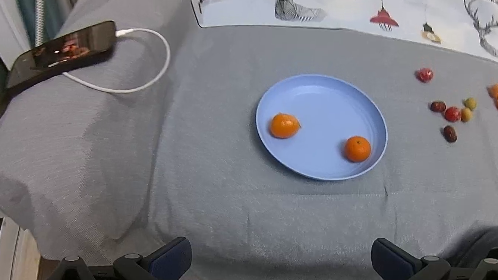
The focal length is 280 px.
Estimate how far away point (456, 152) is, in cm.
42.6
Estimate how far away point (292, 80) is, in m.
0.44
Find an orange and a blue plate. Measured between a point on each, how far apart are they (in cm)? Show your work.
Orange: at (356, 150), depth ≈ 38.1 cm
Blue plate: at (331, 110), depth ≈ 43.5 cm
Difference across the image ≈ 7.4 cm
Depth difference = 43.5 - 38.1 = 5.4 cm
Straight-line distance = sqrt(difference across the image^2 + depth difference^2) = sqrt(7.4^2 + 5.4^2) = 9.2 cm
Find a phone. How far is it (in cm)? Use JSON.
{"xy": [87, 46], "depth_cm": 24.5}
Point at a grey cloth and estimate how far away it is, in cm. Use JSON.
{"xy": [104, 175], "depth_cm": 23.9}
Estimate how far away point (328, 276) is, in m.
0.34
